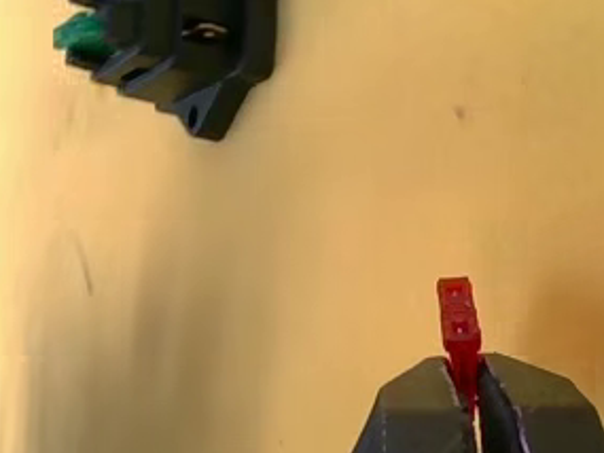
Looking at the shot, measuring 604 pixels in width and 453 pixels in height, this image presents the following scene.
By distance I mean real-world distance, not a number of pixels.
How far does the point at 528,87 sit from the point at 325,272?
0.058 metres

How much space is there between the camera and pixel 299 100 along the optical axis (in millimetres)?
177

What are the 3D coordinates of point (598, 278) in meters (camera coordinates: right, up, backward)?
(0.039, -0.007, -0.105)

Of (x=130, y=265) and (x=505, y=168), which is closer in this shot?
(x=505, y=168)

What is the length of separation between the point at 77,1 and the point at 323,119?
0.070 meters

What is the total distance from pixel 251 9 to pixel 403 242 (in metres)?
0.069

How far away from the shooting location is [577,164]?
4.36 inches

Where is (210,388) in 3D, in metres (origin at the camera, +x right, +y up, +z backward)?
(-0.022, -0.039, -0.201)

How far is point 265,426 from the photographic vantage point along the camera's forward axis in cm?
17.7

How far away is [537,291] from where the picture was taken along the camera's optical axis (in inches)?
4.49

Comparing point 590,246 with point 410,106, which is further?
point 410,106

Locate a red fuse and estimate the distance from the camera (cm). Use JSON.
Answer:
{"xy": [454, 318], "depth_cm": 10.3}

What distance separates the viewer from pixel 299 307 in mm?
169

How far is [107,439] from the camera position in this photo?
0.262 meters

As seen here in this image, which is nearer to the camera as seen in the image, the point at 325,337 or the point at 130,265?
the point at 325,337

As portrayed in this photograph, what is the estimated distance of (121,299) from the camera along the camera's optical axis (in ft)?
0.844

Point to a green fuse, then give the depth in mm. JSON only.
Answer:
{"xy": [81, 28], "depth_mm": 194}

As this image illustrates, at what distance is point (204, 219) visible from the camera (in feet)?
0.695

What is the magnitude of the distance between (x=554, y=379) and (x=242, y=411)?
10.8 cm
